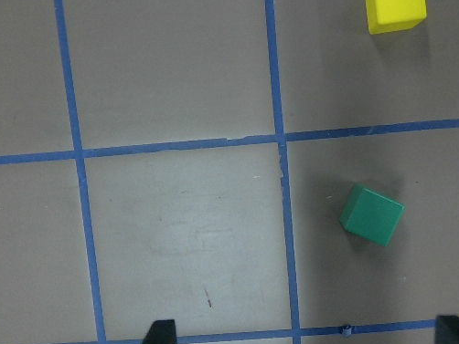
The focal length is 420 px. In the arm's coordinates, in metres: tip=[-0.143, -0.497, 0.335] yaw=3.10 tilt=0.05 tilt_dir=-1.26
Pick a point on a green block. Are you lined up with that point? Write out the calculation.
Green block: pixel (372, 214)
Where the gripper would land: (288, 205)
Offset right in the picture: about 0.088 m
Offset up in the picture: about -0.004 m
Picture right, in the arm's axes = (cos(yaw), sin(yaw)) = (cos(3.10), sin(3.10)) = (-0.999, 0.042)
Picture up, in the arm's axes = (-sin(yaw), cos(yaw)) = (-0.042, -0.999)
Move = offset right * picture right + offset up * picture up = 0.088 * (-0.999, 0.042) + (-0.004) * (-0.042, -0.999) = (-0.088, 0.008) m
Goal = tip + move = (-0.143, -0.497) + (-0.088, 0.008) = (-0.231, -0.489) m
Distance to move = sqrt((-0.088)^2 + 0.008^2) = 0.088 m
Lined up (within 0.02 m)? 0.088 >= 0.02, so no
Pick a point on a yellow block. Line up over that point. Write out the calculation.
Yellow block: pixel (396, 1)
Where the gripper would land: (288, 205)
Offset right in the picture: about 0.112 m
Offset up in the picture: about 0.213 m
Picture right, in the arm's axes = (cos(yaw), sin(yaw)) = (cos(3.10), sin(3.10)) = (-0.999, 0.042)
Picture up, in the arm's axes = (-sin(yaw), cos(yaw)) = (-0.042, -0.999)
Move = offset right * picture right + offset up * picture up = 0.112 * (-0.999, 0.042) + 0.213 * (-0.042, -0.999) = (-0.121, -0.208) m
Goal = tip + move = (-0.143, -0.497) + (-0.121, -0.208) = (-0.264, -0.705) m
Distance to move = sqrt((-0.121)^2 + (-0.208)^2) = 0.241 m
Already lined up (within 0.02 m)? 0.241 >= 0.02, so no
